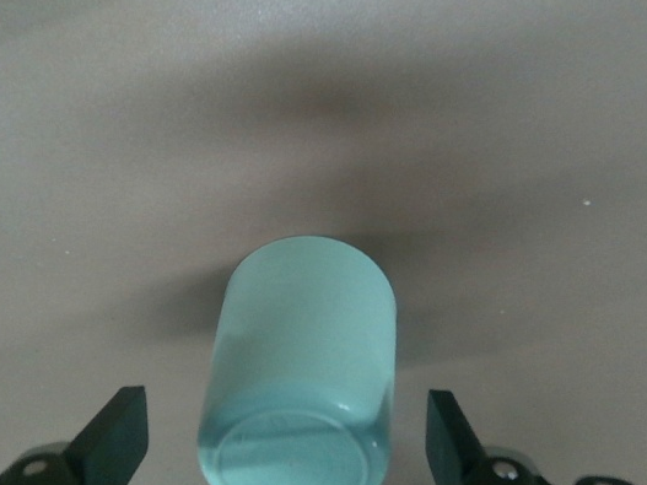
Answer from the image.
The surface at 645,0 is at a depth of 16.0 centimetres.
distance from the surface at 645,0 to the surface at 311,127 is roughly 12.4 centimetres
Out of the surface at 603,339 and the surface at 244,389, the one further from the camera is the surface at 603,339.
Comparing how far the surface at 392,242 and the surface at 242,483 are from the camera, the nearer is the surface at 242,483.
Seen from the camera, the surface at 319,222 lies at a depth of 19.7 centimetres.
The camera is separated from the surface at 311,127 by 18.1 centimetres.
